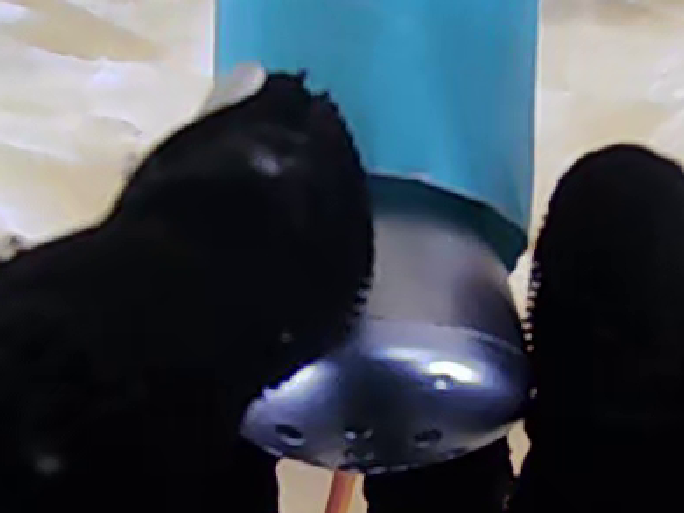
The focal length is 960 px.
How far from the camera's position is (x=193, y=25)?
188 mm

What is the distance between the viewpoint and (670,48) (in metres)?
0.189

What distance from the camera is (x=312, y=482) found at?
429 mm

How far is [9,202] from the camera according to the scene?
0.824 feet

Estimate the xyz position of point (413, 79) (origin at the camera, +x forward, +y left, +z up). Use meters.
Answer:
(0.109, -0.008, 0.019)

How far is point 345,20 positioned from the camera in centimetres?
11.1

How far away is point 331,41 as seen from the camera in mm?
110

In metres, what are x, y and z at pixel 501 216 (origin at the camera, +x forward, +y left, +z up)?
(0.112, -0.018, 0.004)

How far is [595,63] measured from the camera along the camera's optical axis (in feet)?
0.632

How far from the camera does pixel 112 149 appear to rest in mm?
229

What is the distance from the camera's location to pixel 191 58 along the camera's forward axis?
19.7cm

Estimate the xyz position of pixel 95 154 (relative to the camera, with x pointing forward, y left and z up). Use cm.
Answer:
(23.1, 5.8, 2.3)
